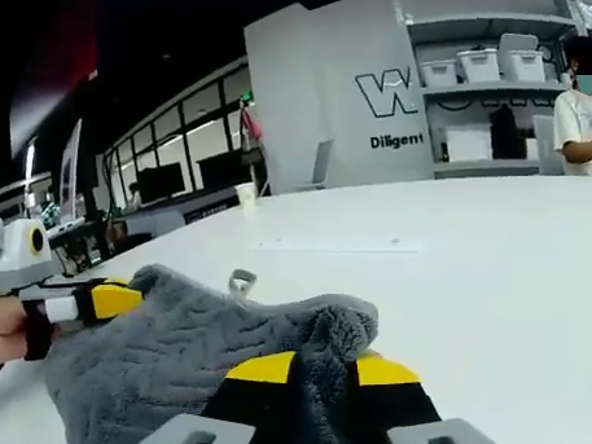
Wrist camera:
Measure how far the spot at pixel (x=207, y=162) and the spot at pixel (x=384, y=387) are from each other. Use m. Leave out the unit.
4.05
Judging from the image, how far is the spot at pixel (x=263, y=108) from the spot at pixel (x=415, y=44)? Use m. Leave out the unit.
1.63
the depth at the spot at pixel (x=286, y=101)? Use m. Leave out the unit.
2.56
Where along the depth axis is the spot at pixel (x=188, y=298), counting from the camera? Use m. Leave out the unit.
0.22
Estimate the camera's range to the spot at pixel (x=166, y=320). Use m. Leave out the unit.
0.20
At what distance from the camera does the spot at pixel (x=384, y=387) appear? Use m. Leave out the unit.
0.08
